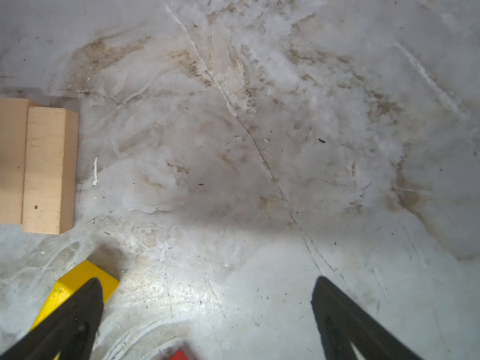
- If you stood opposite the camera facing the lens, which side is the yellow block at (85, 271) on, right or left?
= right
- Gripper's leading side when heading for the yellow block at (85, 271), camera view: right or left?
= left
